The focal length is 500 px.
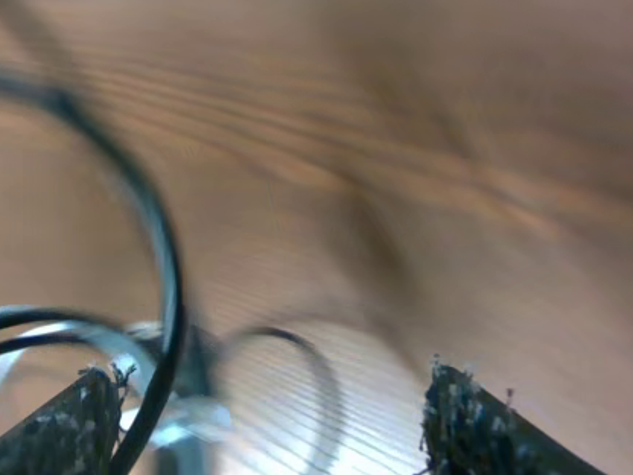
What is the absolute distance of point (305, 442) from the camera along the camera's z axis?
0.913 feet

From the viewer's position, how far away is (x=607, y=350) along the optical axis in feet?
0.780

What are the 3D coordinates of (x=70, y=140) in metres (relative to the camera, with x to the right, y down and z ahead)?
(-0.211, -0.083, 0.403)

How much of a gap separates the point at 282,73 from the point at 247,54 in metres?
0.037

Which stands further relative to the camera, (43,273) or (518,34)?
(43,273)

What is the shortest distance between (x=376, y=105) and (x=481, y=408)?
0.822 feet

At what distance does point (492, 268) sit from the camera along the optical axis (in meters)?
0.262

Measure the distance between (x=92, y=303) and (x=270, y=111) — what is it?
195 millimetres

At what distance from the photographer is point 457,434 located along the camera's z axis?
0.085 meters

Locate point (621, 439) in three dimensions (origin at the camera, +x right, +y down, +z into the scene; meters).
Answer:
(0.131, 0.088, 0.229)

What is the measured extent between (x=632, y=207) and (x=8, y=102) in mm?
505

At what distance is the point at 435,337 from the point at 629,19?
187 mm

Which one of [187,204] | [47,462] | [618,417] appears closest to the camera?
[47,462]

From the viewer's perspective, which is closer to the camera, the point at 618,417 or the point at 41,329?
the point at 618,417

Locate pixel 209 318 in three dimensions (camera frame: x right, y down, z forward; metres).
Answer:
(-0.070, 0.053, 0.317)

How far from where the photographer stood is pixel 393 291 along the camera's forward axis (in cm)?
27.8

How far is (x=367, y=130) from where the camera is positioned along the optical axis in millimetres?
304

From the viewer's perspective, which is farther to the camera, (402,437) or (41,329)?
(41,329)

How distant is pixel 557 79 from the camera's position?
270mm

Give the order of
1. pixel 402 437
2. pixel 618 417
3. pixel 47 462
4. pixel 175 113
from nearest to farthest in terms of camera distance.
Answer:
pixel 47 462 → pixel 618 417 → pixel 402 437 → pixel 175 113

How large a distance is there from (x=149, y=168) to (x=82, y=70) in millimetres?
136

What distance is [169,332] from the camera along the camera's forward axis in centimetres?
32.6

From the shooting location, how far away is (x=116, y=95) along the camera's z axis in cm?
39.3
